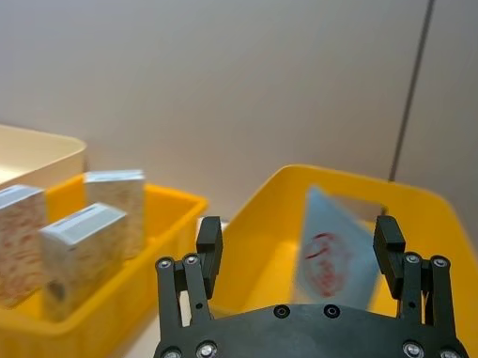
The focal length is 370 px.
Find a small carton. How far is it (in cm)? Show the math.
Pixel: (84, 243)
Edge pixels: (43, 262), (121, 260)
Size in the image = √((121 - 43)² + (262 - 260)²) = 78 px
Real size ≈ 6.3 cm
Distance = focal length × real size / size in the image = 370 × 6.3 / 78 = 29.9 cm
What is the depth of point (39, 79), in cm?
56.5
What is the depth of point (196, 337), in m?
0.113
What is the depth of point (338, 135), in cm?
48.0
